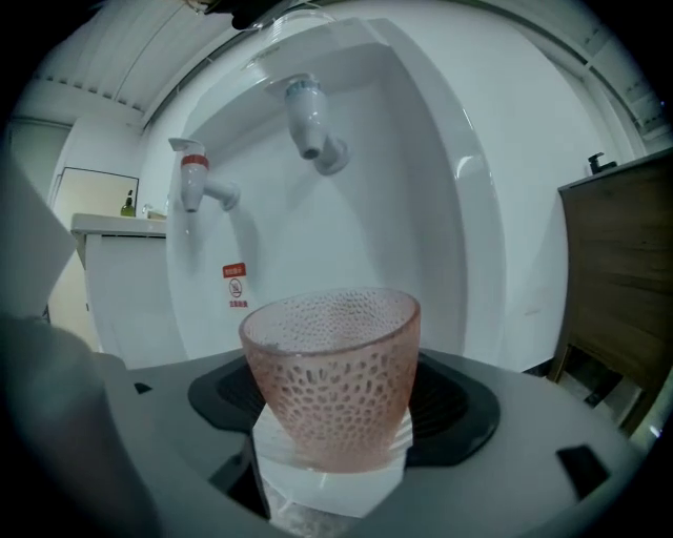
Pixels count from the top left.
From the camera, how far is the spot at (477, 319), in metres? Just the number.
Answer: 0.087
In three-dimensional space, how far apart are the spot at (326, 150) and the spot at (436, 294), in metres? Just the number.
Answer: 0.124
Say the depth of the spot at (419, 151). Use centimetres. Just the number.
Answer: 8.9
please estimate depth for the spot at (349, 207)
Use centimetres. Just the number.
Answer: 10.5
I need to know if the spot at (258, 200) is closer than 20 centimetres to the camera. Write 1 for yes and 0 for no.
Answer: 1
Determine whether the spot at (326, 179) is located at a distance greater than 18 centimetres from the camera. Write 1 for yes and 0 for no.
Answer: 0
